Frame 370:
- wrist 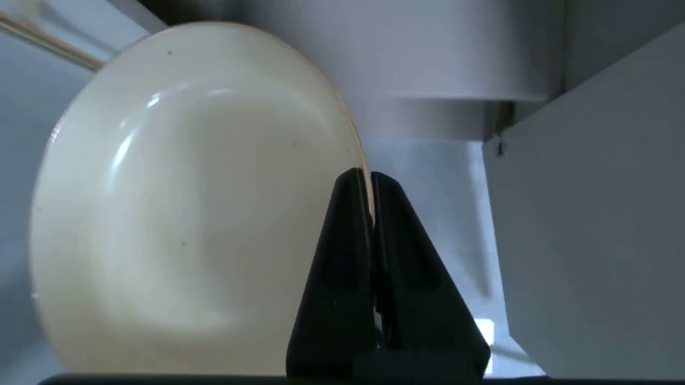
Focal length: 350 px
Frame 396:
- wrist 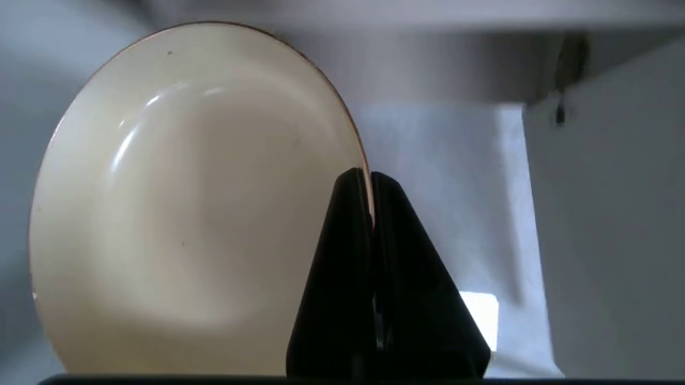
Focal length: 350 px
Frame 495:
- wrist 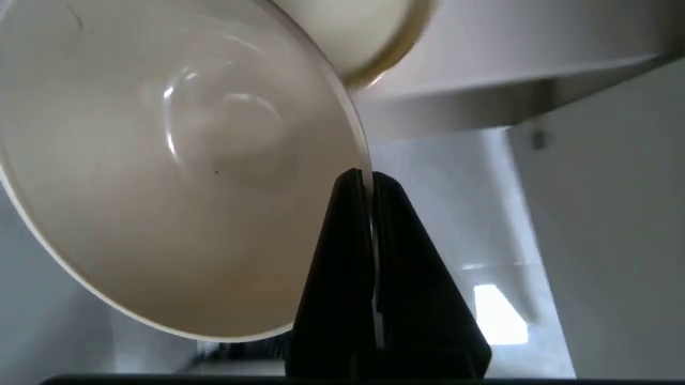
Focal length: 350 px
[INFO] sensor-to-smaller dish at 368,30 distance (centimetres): 25.2
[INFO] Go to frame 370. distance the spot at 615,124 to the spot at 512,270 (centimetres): 37.9
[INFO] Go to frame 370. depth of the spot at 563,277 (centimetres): 43.7
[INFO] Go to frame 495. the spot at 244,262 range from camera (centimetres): 18.8
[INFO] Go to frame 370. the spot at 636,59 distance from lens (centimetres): 27.9
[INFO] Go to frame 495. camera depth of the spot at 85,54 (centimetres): 15.8
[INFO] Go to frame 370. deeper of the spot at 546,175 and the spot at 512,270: spot at 512,270
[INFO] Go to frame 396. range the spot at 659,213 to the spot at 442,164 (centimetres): 38.0
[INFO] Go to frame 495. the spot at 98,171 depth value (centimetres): 18.0
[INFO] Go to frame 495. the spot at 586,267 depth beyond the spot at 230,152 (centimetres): 19.8
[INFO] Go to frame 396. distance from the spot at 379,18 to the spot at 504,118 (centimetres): 46.8
